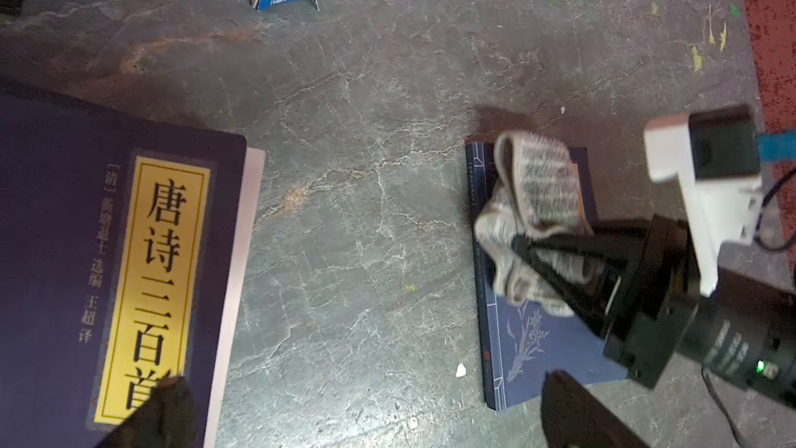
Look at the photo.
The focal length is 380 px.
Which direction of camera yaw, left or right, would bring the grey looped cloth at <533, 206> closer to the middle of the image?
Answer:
Right
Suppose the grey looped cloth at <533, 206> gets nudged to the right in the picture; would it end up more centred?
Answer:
No
